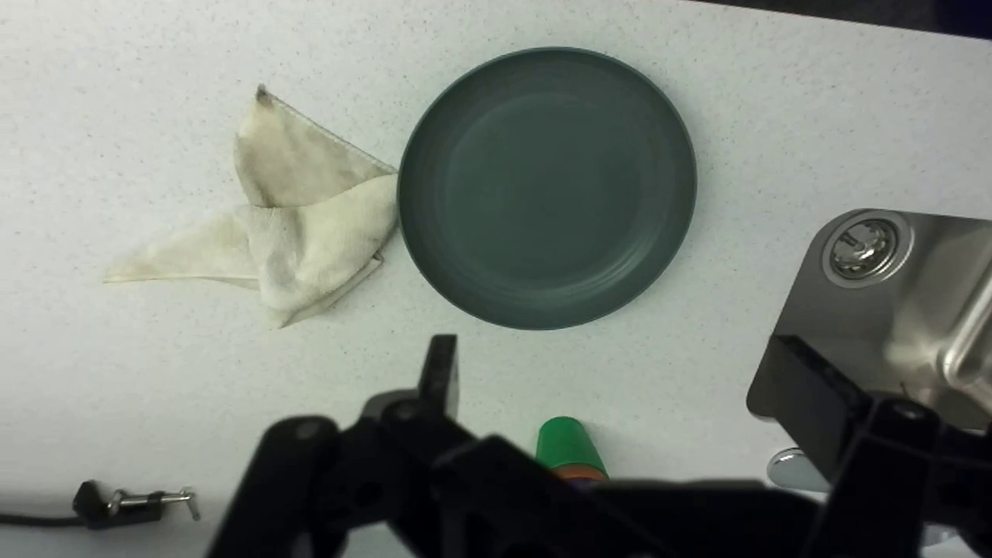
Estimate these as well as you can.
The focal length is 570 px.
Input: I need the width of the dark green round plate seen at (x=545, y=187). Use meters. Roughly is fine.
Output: My estimate is 0.26 meters.
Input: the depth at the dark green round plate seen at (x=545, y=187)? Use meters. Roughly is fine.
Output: 0.50 meters or so.
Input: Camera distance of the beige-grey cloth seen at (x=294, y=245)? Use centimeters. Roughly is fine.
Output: Around 49 centimeters.
